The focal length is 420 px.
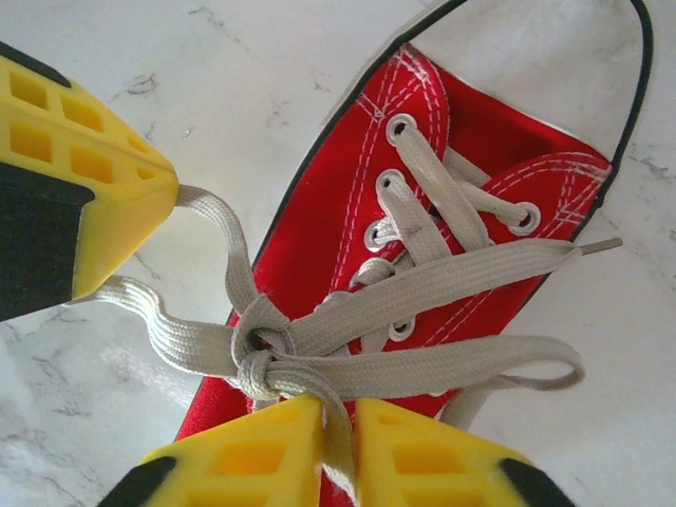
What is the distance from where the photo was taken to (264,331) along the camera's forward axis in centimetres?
9.7

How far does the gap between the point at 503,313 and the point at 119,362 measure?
151 millimetres

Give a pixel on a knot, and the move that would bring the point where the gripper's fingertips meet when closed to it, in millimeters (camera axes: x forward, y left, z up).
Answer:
(262, 349), offset (4, 18, 14)

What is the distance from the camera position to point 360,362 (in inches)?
3.75

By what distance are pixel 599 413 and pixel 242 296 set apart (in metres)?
0.142

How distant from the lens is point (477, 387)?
6.27 inches

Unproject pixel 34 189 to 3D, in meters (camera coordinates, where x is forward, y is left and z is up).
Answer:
(0.080, 0.059, 0.013)

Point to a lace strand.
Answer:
(336, 449)

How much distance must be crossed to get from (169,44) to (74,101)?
72 millimetres

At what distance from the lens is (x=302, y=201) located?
13.5 centimetres

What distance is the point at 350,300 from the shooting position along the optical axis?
0.336 feet

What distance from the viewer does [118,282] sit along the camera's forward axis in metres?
0.114

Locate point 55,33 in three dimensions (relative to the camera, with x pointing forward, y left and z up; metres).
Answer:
(0.171, 0.117, 0.093)

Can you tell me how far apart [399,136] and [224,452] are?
9.4 cm

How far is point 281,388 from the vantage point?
9.1 centimetres

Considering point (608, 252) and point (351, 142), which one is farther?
point (608, 252)

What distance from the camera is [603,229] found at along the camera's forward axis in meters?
0.153

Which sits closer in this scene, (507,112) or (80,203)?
(80,203)

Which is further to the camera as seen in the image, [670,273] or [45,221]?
[670,273]
